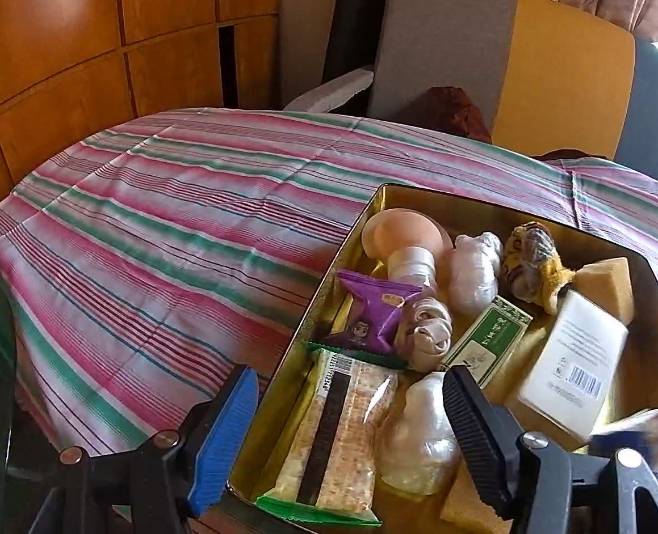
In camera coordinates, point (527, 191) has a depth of 39.8 cm.
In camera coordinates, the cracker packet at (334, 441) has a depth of 15.8 cm.
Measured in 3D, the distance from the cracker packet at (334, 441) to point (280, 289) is 14.4 cm.
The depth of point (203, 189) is 39.5 cm.
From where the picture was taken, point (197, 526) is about 14.4 cm away.
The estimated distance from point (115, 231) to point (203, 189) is 11.7 cm.
